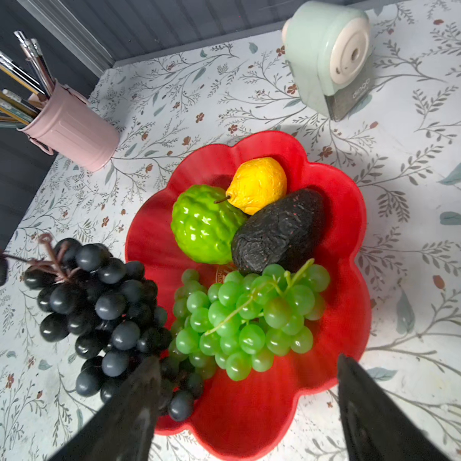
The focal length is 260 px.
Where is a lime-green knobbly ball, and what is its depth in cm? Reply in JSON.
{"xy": [206, 223], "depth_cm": 22.7}
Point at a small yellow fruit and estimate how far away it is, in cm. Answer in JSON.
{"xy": [257, 188], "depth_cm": 22.5}
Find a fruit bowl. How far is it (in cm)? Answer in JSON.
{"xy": [239, 423], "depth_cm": 18.4}
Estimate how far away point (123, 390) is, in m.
0.076
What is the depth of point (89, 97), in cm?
63.8
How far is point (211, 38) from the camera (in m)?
0.467
